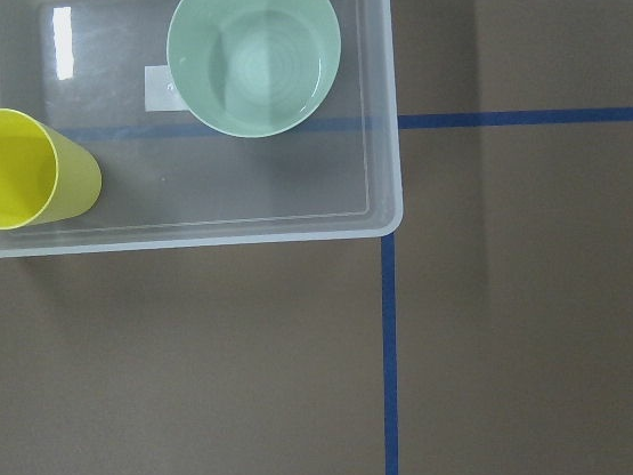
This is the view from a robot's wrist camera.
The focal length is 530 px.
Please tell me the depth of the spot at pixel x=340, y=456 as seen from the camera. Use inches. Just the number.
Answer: 16.1
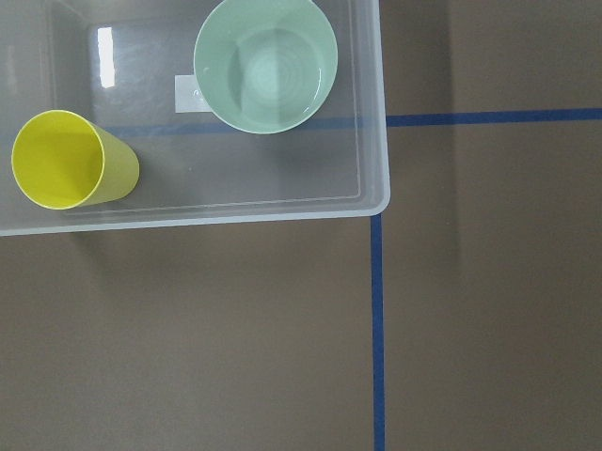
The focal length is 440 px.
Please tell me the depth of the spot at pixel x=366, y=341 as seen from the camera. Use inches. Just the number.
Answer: 16.0
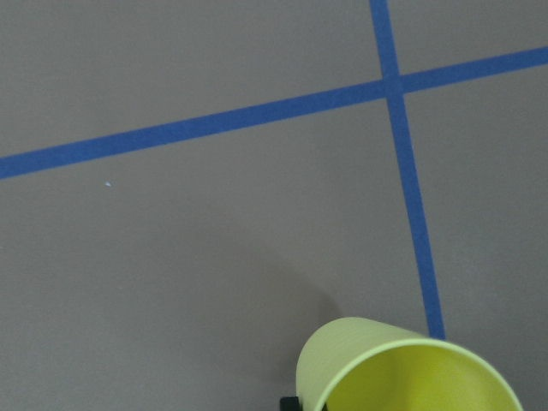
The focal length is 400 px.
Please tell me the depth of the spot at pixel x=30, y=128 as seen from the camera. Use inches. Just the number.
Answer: 8.7
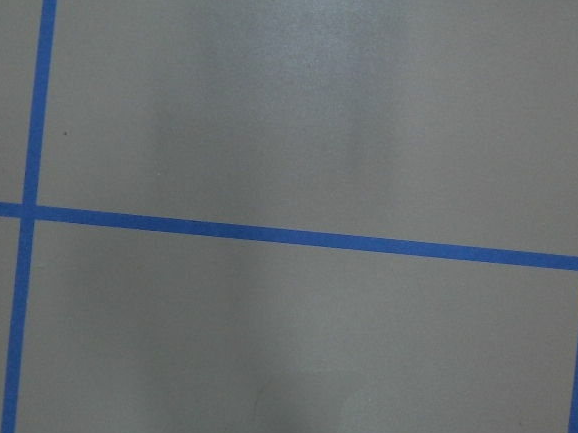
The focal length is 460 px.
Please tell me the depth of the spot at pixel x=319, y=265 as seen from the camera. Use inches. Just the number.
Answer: 12.8
